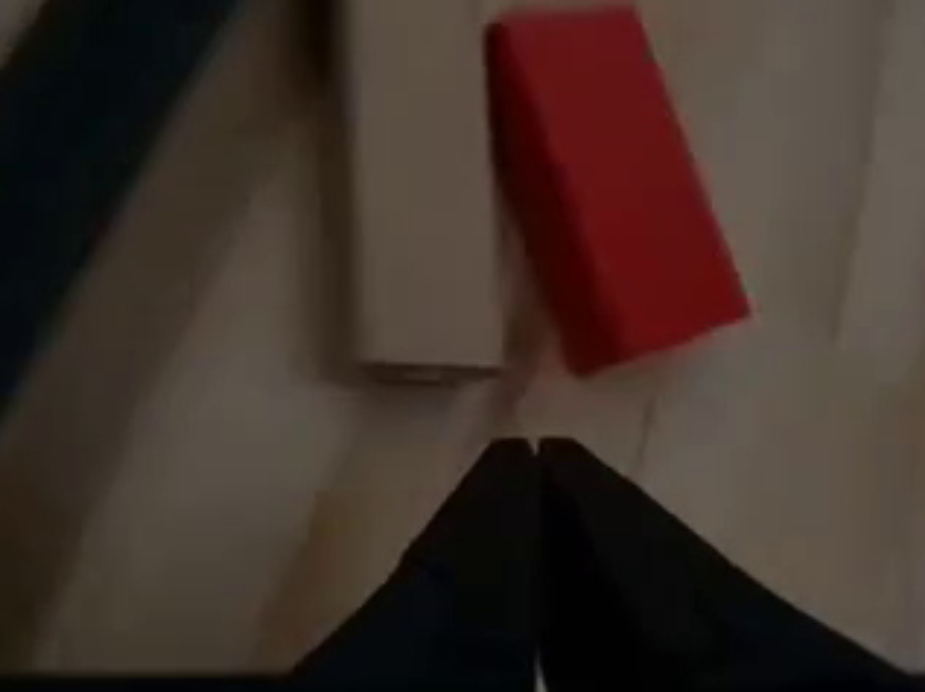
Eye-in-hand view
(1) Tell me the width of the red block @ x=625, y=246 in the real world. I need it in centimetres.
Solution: 3.3 cm.
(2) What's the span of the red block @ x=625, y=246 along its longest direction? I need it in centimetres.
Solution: 6.0 cm.
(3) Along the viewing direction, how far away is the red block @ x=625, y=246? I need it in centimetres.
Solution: 15.7 cm.
